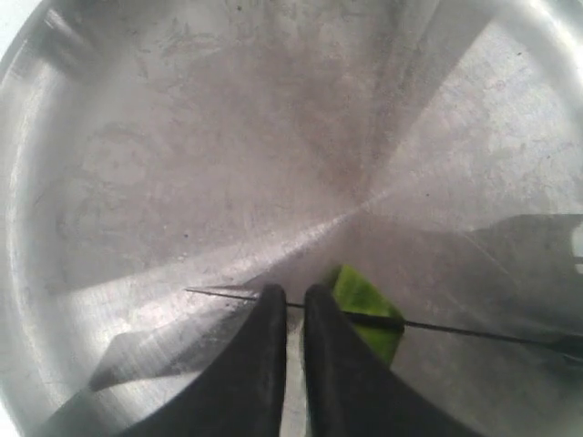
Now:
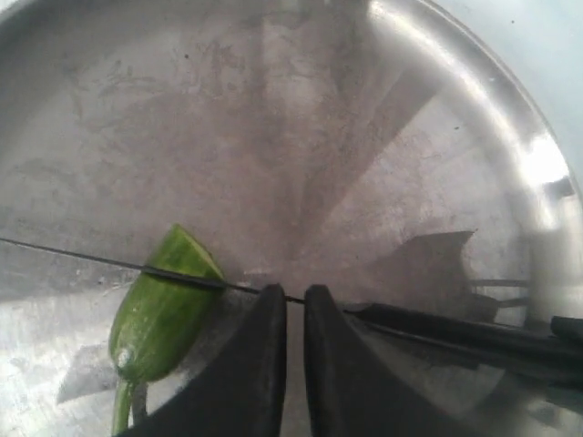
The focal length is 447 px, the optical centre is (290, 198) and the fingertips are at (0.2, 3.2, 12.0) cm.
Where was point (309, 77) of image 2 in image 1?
[361, 16]
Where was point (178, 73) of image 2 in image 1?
[232, 26]
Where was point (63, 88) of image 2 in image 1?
[127, 52]
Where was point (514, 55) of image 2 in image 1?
out of view
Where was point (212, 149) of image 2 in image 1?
[274, 99]
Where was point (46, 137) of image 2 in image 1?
[117, 101]
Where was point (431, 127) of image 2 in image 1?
[491, 53]
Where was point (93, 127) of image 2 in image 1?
[160, 87]
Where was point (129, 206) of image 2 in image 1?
[203, 161]
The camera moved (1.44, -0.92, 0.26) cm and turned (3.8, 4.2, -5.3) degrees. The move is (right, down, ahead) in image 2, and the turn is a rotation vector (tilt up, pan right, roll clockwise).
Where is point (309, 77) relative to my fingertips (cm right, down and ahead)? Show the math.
Same point in image 1: (361, 16)
Lens distortion: small
Corrected for the turn = (361, 16) rotated by (-3.8, -4.2, 5.3) degrees = (341, 57)
Shift in x = 341 - 309 = 32 px
Pixels from centre = 341 - 290 = 51 px
Depth = (focal length * move right - pixels from centre * move ahead) / shift = (447 * 1.44 - 51 * 0.26) / 32 = (643.68 - 13.26) / 32 = 630.42 / 32 = 19.7 cm
Right of the camera = (x - centre x) * depth / focal length = (309 - 290) * 19.7 / 447 = 0.8 cm
Down from the camera = (y - centre y) * depth / focal length = (77 - 198) * 19.7 / 447 = -5.3 cm
From the fingertips = (right, down, depth) - fingertips = (0.8, -5.3, 19.7) - (0.2, 3.2, 12.0) = (0.6, -8.5, 7.7) cm
Between the fingers? no
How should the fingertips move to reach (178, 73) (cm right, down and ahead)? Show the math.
Same point in image 1: (232, 26)
Lens distortion: small
Corrected for the turn = (232, 26) rotated by (-3.8, -4.2, 5.3) degrees = (215, 52)
Shift in x = 215 - 178 = 37 px
Pixels from centre = 215 - 290 = -75 px
Depth = (focal length * move right - pixels from centre * move ahead) / shift = (447 * 1.44 - (-75) * 0.26) / 37 = (643.68 - (-19.5)) / 37 = 663.18 / 37 = 17.9 cm
Right of the camera = (x - centre x) * depth / focal length = (178 - 290) * 17.9 / 447 = -4.5 cm
Down from the camera = (y - centre y) * depth / focal length = (73 - 198) * 17.9 / 447 = -5.0 cm
From the fingertips = (right, down, depth) - fingertips = (-4.5, -5.0, 17.9) - (0.2, 3.2, 12.0) = (-4.7, -8.2, 5.9) cm
Between the fingers? no
